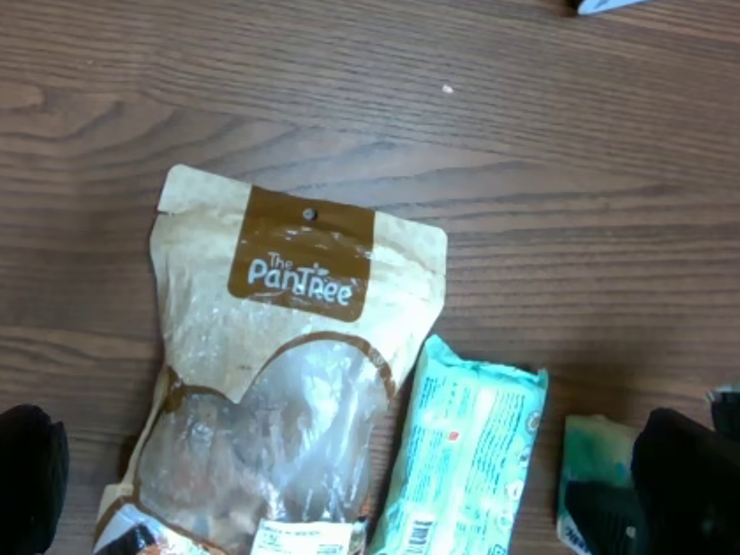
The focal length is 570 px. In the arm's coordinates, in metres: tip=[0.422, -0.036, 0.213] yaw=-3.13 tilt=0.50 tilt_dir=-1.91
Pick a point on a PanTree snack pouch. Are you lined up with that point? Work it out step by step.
PanTree snack pouch: pixel (303, 281)
Going straight down, the gripper lands at: (258, 312)
Gap right in the picture ~ 0.023 m
Gap up in the picture ~ 0.015 m
Picture right, in the arm's axes = (cos(yaw), sin(yaw)) = (cos(-3.13), sin(-3.13)) = (-1.000, -0.012)
Picture up, in the arm's axes = (-sin(yaw), cos(yaw)) = (0.012, -1.000)
Move = gap right * picture right + gap up * picture up = 0.023 * (-1.000, -0.012) + 0.015 * (0.012, -1.000) = (-0.023, -0.015) m
Goal = tip + move = (0.422, -0.036) + (-0.023, -0.015) = (0.399, -0.051) m
Length of the move = sqrt((-0.023)**2 + (-0.015)**2) = 0.027 m
Lined up (within 0.02 m)? 0.027 >= 0.02, so no
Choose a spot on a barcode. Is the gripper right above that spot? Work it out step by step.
Barcode: pixel (421, 525)
Going straight down, the gripper lands at: (258, 312)
Gap right in the picture ~ 0.088 m
Gap up in the picture ~ -0.116 m
Picture right, in the arm's axes = (cos(yaw), sin(yaw)) = (cos(-3.13), sin(-3.13)) = (-1.000, -0.012)
Picture up, in the arm's axes = (-sin(yaw), cos(yaw)) = (0.012, -1.000)
Move = gap right * picture right + gap up * picture up = 0.088 * (-1.000, -0.012) + (-0.116) * (0.012, -1.000) = (-0.089, 0.115) m
Goal = tip + move = (0.422, -0.036) + (-0.089, 0.115) = (0.333, 0.079) m
Length of the move = sqrt((-0.089)**2 + 0.115**2) = 0.145 m
Lined up (within 0.02 m)? 0.145 >= 0.02, so no
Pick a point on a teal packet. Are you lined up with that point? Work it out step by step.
Teal packet: pixel (460, 469)
Going straight down, the gripper lands at: (258, 312)
Gap right in the picture ~ 0.109 m
Gap up in the picture ~ -0.087 m
Picture right, in the arm's axes = (cos(yaw), sin(yaw)) = (cos(-3.13), sin(-3.13)) = (-1.000, -0.012)
Picture up, in the arm's axes = (-sin(yaw), cos(yaw)) = (0.012, -1.000)
Move = gap right * picture right + gap up * picture up = 0.109 * (-1.000, -0.012) + (-0.087) * (0.012, -1.000) = (-0.110, 0.086) m
Goal = tip + move = (0.422, -0.036) + (-0.110, 0.086) = (0.312, 0.050) m
Length of the move = sqrt((-0.110)**2 + 0.086**2) = 0.140 m
Lined up (within 0.02 m)? 0.140 >= 0.02, so no
